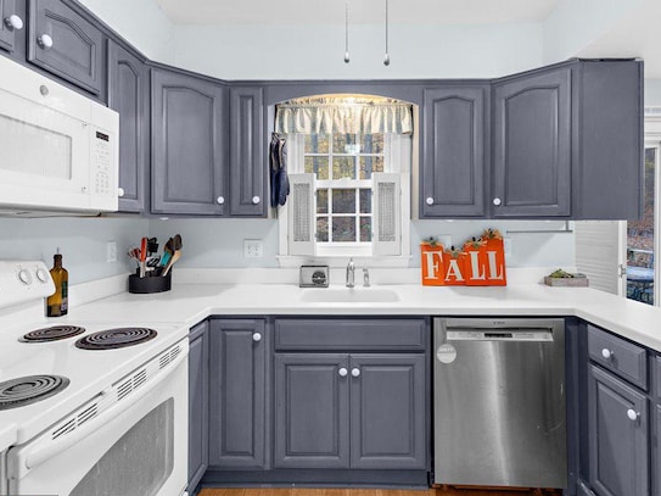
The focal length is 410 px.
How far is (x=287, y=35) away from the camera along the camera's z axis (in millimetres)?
2639

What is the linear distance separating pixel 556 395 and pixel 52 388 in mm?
1926

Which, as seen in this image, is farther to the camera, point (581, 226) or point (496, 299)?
point (581, 226)

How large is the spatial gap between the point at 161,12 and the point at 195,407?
2.24 m

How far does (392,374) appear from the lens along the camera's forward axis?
197 centimetres

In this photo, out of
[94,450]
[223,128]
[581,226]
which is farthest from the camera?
[581,226]

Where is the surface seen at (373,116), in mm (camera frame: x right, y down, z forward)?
(269, -823, 2552)

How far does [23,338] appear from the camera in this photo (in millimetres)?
1478

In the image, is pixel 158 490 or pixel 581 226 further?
pixel 581 226

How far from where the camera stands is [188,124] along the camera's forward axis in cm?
219

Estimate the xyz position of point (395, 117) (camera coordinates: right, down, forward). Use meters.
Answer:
(0.40, -0.81, 2.53)

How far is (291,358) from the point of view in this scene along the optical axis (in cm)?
200

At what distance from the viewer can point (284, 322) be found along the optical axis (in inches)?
78.6

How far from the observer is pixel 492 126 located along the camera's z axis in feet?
7.50

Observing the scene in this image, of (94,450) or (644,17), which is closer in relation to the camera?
(94,450)

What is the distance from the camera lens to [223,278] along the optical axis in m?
2.67

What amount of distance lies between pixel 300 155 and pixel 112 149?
4.46 ft

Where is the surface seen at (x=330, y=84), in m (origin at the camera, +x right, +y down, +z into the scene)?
(0.00, -0.95, 2.38)

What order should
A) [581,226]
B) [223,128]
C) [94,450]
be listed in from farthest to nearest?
[581,226]
[223,128]
[94,450]

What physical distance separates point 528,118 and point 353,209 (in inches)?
46.6

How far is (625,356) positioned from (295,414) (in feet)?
4.68

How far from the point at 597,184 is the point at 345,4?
5.64 ft

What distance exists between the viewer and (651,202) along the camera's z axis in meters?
3.28
